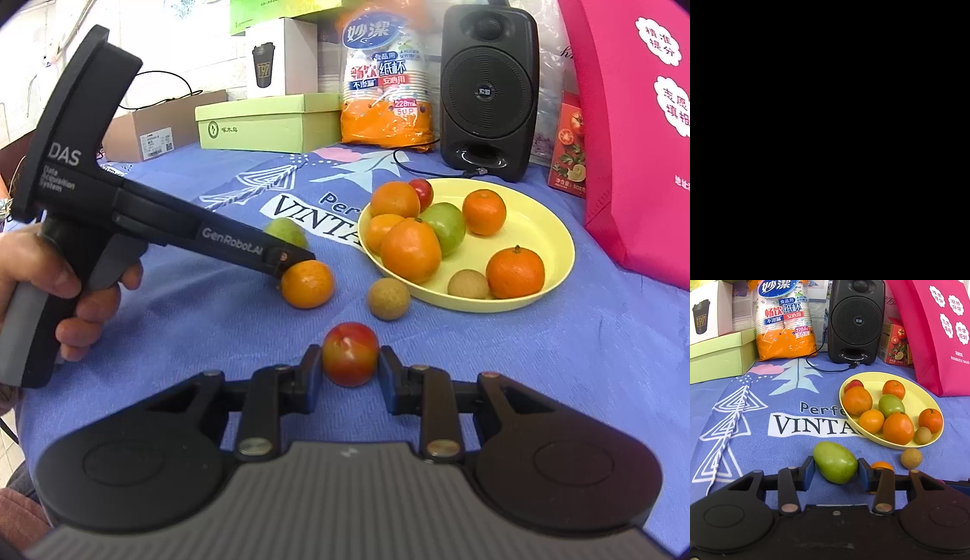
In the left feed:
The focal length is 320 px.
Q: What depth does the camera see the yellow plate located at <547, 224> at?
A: About 25 cm
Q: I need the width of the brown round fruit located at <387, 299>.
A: About 3 cm
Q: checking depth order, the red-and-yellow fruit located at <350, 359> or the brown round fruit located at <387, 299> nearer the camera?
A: The red-and-yellow fruit
